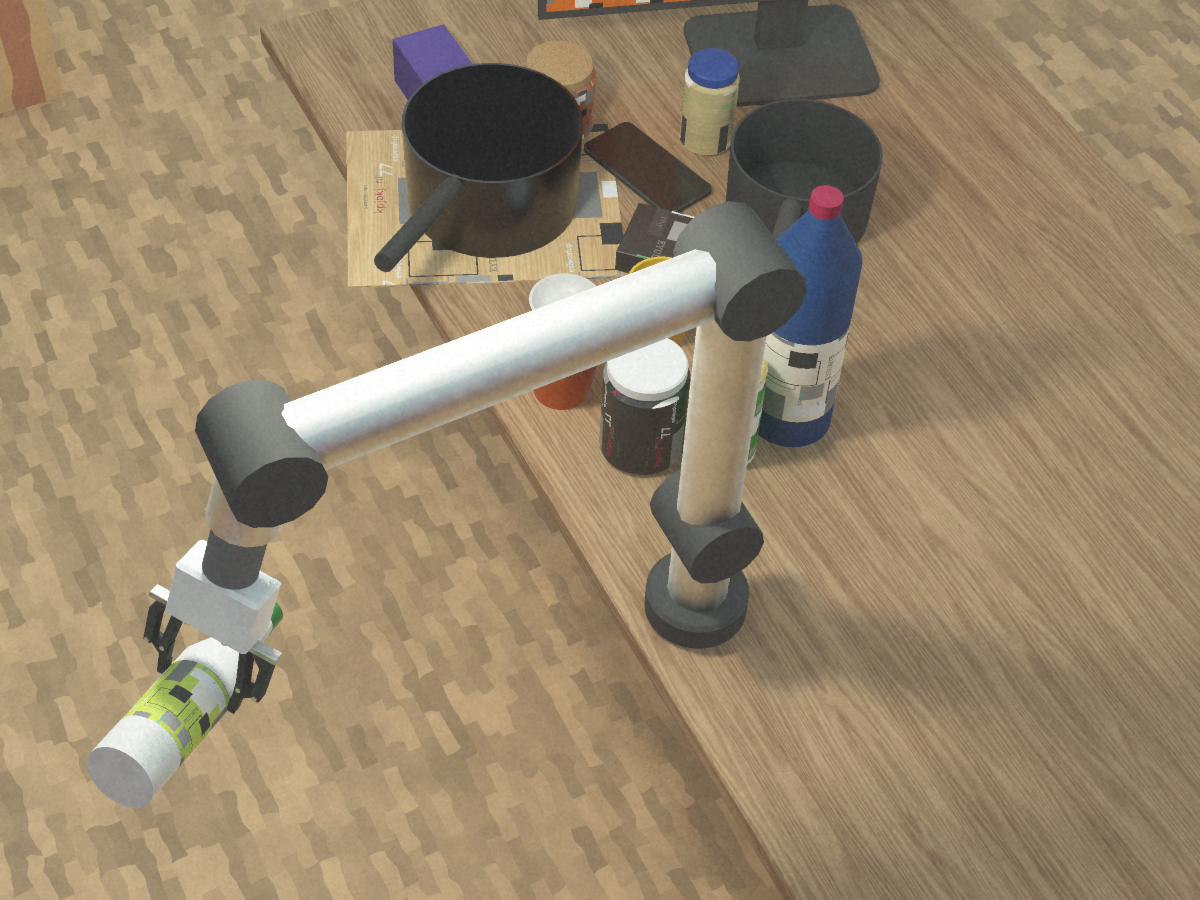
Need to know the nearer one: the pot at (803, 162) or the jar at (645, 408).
jar
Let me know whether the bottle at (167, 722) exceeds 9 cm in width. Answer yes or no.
No.
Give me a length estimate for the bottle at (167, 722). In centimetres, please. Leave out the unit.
16
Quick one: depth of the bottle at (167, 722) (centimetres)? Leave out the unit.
155
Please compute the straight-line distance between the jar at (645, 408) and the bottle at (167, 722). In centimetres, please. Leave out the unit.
59
